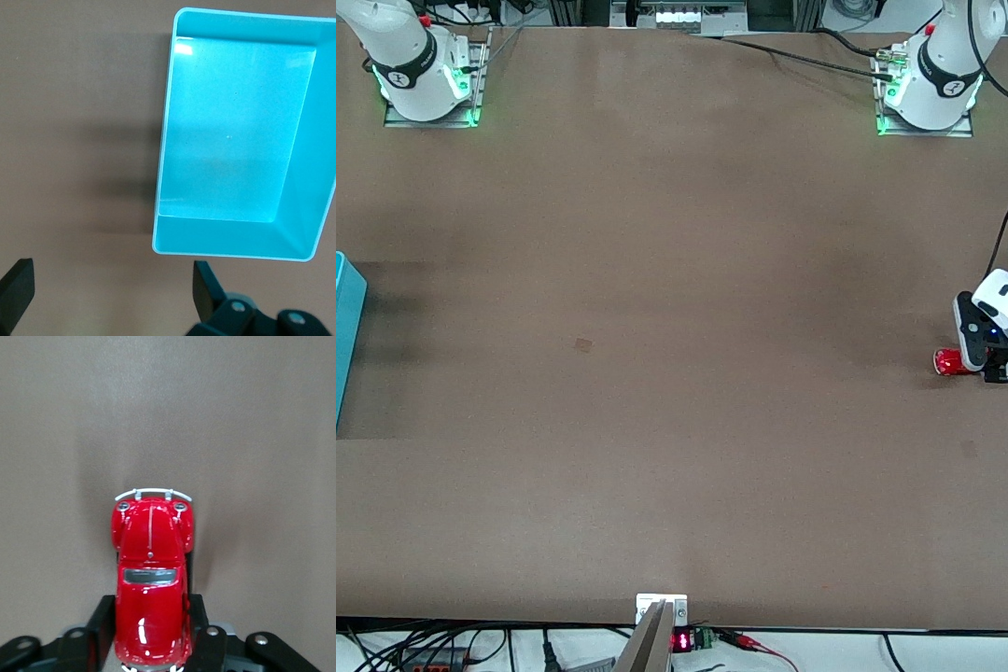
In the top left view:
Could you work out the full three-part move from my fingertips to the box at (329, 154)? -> 28.4 cm to the right / 5.6 cm up / 21.4 cm forward.
